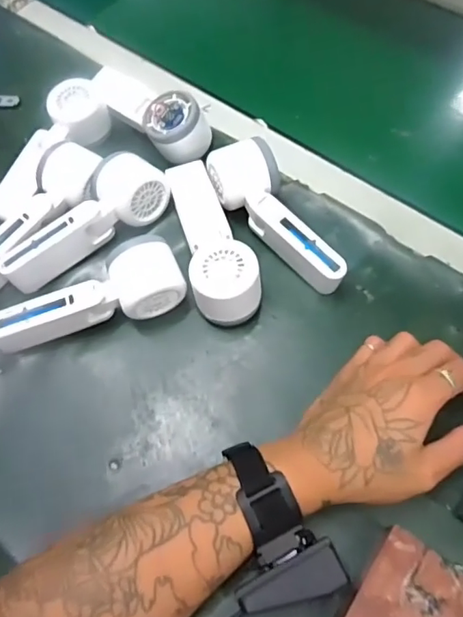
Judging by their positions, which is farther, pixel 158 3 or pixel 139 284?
pixel 158 3

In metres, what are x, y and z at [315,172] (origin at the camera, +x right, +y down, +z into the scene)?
(0.084, -0.141, 0.515)

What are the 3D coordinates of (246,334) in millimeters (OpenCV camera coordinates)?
(12, 19, 459)

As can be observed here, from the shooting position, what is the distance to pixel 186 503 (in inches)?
13.99

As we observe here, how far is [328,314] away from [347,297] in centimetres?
2.4

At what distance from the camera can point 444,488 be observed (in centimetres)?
40.1

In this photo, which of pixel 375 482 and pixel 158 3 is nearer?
pixel 375 482

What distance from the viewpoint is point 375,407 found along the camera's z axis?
14.45 inches

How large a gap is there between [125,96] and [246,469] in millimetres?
387

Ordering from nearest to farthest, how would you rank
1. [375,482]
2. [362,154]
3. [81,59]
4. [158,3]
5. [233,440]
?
[375,482] < [233,440] < [81,59] < [158,3] < [362,154]

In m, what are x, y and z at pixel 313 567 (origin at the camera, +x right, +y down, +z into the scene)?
(0.051, 0.161, 0.356)

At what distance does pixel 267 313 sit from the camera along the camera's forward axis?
0.468m

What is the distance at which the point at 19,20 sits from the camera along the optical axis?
0.611 metres

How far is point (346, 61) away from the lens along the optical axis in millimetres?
812

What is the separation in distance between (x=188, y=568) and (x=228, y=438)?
104mm

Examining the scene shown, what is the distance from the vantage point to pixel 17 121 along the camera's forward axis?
55.4 cm

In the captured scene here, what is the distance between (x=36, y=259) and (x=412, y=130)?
0.634 metres

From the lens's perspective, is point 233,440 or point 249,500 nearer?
point 249,500

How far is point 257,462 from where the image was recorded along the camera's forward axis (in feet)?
1.215

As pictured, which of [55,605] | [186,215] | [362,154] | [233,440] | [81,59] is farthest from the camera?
[362,154]

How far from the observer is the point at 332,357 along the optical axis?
1.479ft

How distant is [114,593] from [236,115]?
0.456 meters

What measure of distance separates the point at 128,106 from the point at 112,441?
33.3 cm
